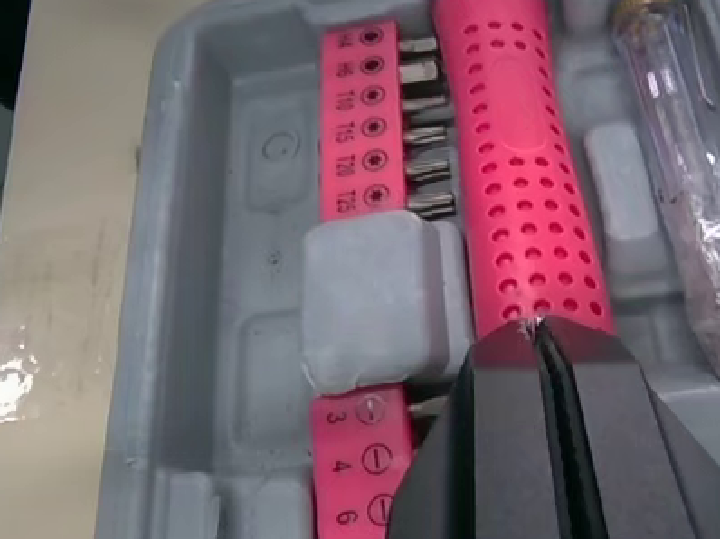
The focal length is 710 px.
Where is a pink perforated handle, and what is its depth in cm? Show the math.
Pixel: (536, 264)
Endpoints: (459, 166), (569, 151)
Size in the image = √((569 - 459)² + (166 - 151)²) = 111 px
Actual size ≈ 2.0 cm
Depth = focal length × actual size / size in the image = 710 × 2.0 / 111 = 12.8 cm
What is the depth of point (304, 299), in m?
0.122
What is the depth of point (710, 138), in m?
0.130
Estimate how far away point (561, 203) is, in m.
0.123
